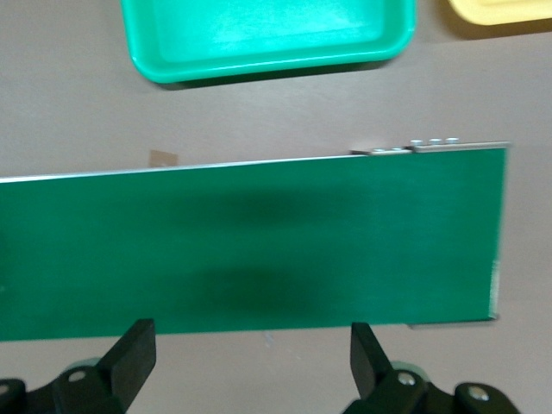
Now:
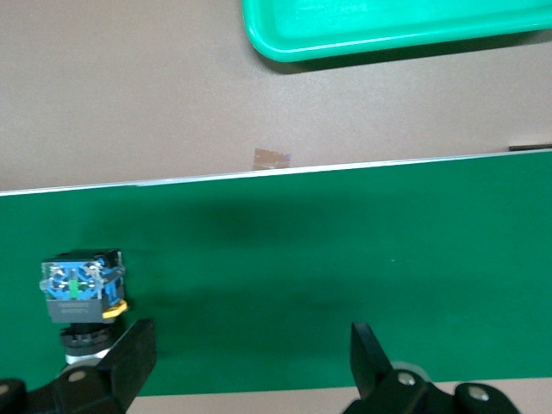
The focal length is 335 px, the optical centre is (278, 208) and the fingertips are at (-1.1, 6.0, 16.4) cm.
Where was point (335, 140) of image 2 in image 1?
[213, 143]
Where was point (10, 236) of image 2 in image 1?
out of view
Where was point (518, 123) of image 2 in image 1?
[356, 132]
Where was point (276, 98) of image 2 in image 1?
[163, 109]
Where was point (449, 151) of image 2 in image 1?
[303, 153]
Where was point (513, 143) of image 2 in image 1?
[352, 148]
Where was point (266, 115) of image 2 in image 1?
[157, 122]
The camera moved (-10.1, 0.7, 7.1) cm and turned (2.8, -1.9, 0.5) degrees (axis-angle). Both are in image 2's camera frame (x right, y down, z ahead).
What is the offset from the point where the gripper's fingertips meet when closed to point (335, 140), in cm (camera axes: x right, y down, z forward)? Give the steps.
In image 1: (213, 143)
Lens distortion: small
Corrected for the turn = (213, 143) rotated by (-2.8, 1.9, -0.5) degrees = (224, 161)
Parallax in x = 224 - 335 = -111 px
Pixels from centre = 224 - 278 = -54 px
Depth = (focal length · move right - pixels from centre · move ahead) / parallax = (335 · (-10.1) - (-54) · 7.1) / (-111) = (-3383.5 - (-383.4)) / (-111) = -3000.1 / (-111) = 27.0 cm
Right of the camera = (x - centre x) · depth / focal length = (335 - 278) · 27.0 / 335 = 4.6 cm
Down from the camera = (y - centre y) · depth / focal length = (140 - 208) · 27.0 / 335 = -5.5 cm
Offset = (right, down, depth) - fingertips = (4.6, -5.5, 27.0) - (-1.1, 6.0, 16.4) = (5.7, -11.5, 10.6) cm
Between the fingers? no
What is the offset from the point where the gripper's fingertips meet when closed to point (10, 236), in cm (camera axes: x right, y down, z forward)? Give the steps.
In image 1: out of view, so can't triangulate
Depth by eye ≈ 21.6 cm
Right of the camera ≈ -17.5 cm
Down from the camera ≈ 1.9 cm
Offset = (right, down, depth) - fingertips = (-17.5, 1.9, 21.6) - (-1.1, 6.0, 16.4) = (-16.4, -4.1, 5.2) cm
Between the fingers? no
